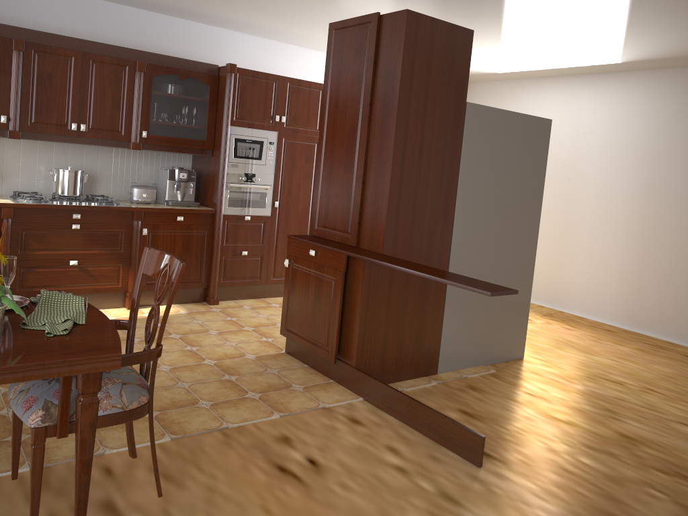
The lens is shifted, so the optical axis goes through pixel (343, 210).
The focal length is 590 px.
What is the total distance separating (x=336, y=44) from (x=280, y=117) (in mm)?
1622

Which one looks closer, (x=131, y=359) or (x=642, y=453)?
(x=131, y=359)

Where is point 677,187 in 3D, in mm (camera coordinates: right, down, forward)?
(3000, -204, 5341)

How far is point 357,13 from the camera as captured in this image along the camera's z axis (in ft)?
14.8

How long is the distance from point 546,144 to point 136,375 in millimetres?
3332

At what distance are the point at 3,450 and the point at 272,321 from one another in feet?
8.00

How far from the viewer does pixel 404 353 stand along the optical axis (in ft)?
11.9

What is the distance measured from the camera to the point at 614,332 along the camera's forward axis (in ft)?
18.0

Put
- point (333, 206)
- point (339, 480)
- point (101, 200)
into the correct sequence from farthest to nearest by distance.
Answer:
point (101, 200) > point (333, 206) > point (339, 480)

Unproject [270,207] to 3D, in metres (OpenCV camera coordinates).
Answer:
(-0.67, -0.03, 5.38)

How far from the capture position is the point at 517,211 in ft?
13.6

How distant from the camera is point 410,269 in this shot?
2.96 metres

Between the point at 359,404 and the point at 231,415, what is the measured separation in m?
0.71

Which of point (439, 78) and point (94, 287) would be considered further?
point (94, 287)

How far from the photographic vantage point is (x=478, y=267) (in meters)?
3.96

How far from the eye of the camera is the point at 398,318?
11.7ft

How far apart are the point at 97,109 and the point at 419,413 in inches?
128

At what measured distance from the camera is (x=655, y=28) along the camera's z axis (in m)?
4.17

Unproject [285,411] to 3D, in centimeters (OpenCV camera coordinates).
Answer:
(-30, 103, 305)

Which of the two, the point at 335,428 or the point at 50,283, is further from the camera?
the point at 50,283

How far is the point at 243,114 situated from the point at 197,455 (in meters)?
3.19

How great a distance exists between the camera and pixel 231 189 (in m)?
5.13

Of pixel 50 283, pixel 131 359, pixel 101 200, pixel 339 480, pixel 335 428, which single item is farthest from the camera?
pixel 101 200
